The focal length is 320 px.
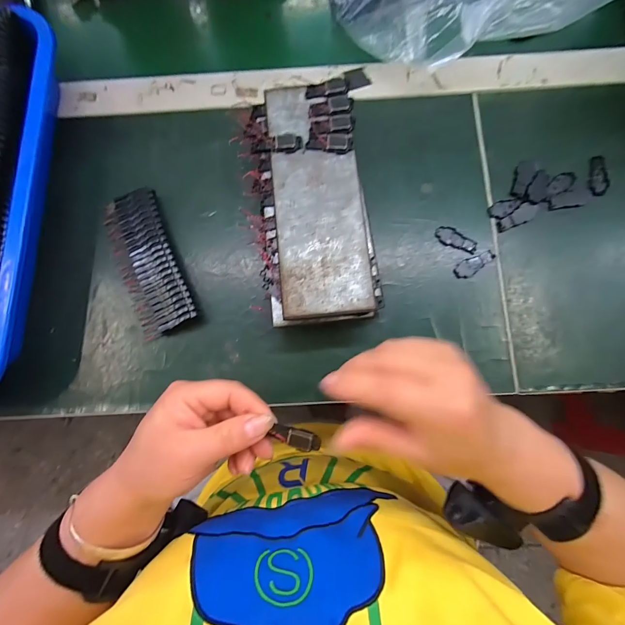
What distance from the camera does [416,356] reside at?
0.194 metres

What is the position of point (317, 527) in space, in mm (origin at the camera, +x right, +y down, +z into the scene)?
(4, 158, 233)

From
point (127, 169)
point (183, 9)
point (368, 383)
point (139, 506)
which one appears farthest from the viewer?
point (183, 9)

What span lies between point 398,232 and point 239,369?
0.636ft

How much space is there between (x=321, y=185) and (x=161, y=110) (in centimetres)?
20.4

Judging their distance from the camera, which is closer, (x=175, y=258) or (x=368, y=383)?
(x=368, y=383)

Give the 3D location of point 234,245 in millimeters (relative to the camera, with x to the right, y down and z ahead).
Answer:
(-74, -63, 300)

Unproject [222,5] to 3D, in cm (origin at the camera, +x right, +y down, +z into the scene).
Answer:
(-10.6, -36.1, 37.4)

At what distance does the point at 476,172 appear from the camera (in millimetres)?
308

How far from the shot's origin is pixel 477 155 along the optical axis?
1.024ft

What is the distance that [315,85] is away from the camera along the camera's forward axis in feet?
0.886

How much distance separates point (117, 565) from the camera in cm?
22.9

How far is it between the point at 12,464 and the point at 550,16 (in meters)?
1.675

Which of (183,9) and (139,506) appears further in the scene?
(183,9)

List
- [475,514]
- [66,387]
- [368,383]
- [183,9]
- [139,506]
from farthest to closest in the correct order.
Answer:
[183,9], [66,387], [475,514], [139,506], [368,383]

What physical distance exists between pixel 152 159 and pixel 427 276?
0.292 meters

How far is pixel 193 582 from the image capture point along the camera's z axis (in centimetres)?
19.8

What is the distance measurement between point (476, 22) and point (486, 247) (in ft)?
0.673

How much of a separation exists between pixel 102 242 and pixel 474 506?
39.0cm

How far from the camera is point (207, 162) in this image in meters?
0.315

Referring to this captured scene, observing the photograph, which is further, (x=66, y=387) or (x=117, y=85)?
(x=117, y=85)

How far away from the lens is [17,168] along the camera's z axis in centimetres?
26.5

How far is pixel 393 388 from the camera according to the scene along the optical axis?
0.583 ft
